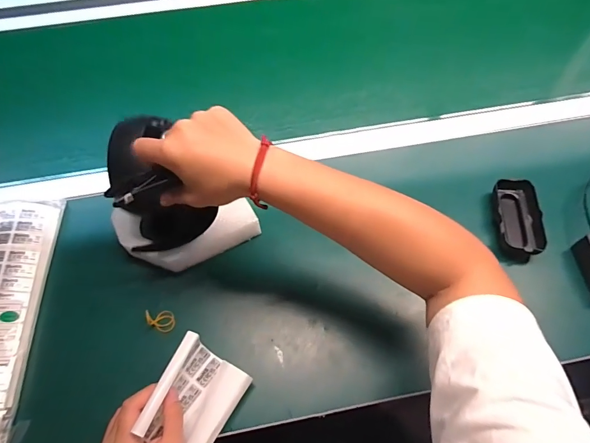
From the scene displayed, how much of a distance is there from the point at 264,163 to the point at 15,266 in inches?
14.29

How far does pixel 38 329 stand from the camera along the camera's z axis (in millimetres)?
436

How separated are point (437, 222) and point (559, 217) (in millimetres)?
308

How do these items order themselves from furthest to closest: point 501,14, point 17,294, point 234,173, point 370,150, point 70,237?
point 501,14 > point 370,150 > point 70,237 > point 17,294 > point 234,173

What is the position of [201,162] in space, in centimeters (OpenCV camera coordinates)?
(-7.9, -4.8, 31.7)

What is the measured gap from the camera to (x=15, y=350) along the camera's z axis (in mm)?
408

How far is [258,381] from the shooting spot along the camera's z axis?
1.303 ft

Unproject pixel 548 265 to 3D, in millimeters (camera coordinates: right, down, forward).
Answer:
(335, 59, 483)

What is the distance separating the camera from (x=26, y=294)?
1.460 feet

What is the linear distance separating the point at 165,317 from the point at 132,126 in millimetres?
219

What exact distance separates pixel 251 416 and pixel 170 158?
0.272 metres

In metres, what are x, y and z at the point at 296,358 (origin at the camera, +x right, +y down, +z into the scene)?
(0.002, 0.158, 0.410)

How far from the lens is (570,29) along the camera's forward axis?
0.961 m

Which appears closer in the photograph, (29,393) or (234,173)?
(234,173)

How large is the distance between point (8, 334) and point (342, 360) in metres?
0.383

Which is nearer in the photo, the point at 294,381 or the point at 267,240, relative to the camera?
the point at 294,381

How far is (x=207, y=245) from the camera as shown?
458 millimetres

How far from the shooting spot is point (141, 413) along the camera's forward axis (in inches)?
12.96

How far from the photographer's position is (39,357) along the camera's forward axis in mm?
419

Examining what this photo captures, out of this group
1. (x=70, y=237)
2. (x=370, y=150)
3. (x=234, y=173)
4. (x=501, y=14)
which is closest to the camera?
(x=234, y=173)

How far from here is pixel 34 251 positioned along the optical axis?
474 millimetres

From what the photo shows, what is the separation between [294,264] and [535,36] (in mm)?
851

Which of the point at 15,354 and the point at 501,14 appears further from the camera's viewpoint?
the point at 501,14
